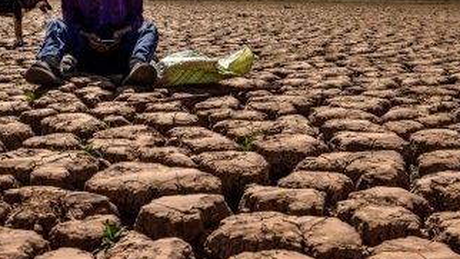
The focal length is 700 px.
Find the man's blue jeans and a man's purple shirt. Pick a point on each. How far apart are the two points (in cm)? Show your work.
Man's blue jeans: at (93, 59), depth ~ 428.9 cm
Man's purple shirt: at (109, 2), depth ~ 419.4 cm
Difference across the image ~ 33.4 cm
Depth difference = 428.9 - 419.4 = 9.5 cm
Total distance = sqrt(difference across the image**2 + depth difference**2) = sqrt(33.4**2 + 9.5**2) = 34.7 cm
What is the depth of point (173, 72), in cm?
379.8
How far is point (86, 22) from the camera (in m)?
4.30
